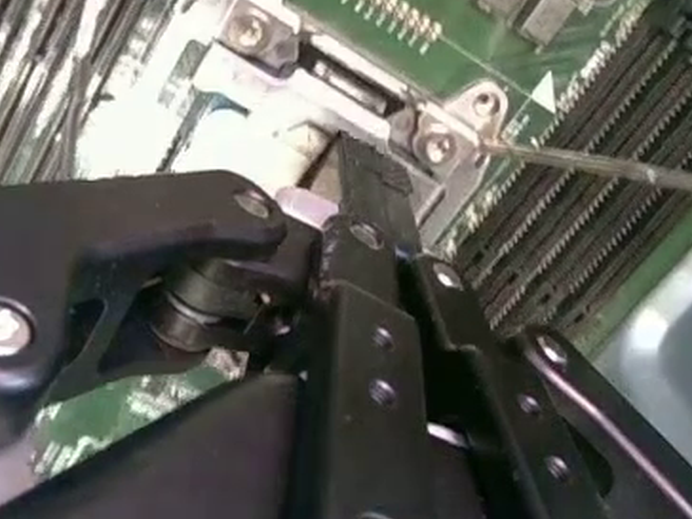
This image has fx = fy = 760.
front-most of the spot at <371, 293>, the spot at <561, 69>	The spot at <371, 293>
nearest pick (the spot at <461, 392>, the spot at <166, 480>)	The spot at <166, 480>
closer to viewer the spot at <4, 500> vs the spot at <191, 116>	The spot at <4, 500>
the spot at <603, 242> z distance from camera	18.0 centimeters
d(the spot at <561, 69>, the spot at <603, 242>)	4.3 centimeters
